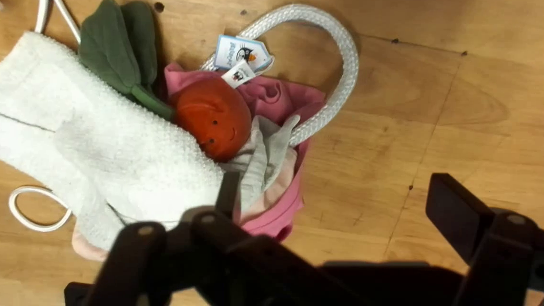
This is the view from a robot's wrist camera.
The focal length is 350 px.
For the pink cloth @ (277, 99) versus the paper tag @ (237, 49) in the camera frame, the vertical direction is down.
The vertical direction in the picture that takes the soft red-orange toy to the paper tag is up.
